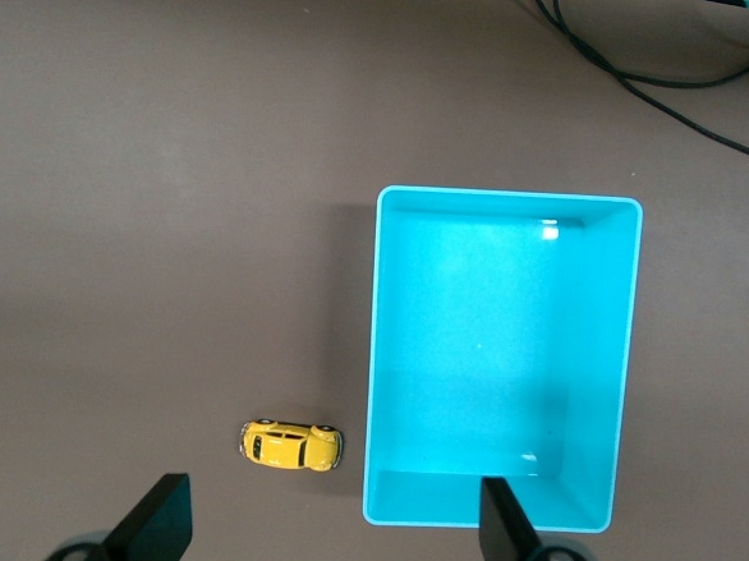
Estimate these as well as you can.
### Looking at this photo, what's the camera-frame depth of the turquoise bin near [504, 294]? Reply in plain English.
Roughly 553 mm.

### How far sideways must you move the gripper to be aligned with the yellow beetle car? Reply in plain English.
Around 93 mm left.

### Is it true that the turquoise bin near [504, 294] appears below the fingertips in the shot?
No.

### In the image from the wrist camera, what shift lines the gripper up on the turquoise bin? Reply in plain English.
162 mm right and 30 mm up should do it.

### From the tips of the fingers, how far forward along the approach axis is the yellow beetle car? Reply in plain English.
The yellow beetle car: 364 mm.

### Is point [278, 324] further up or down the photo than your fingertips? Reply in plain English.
Point [278, 324] is further up in the photo.

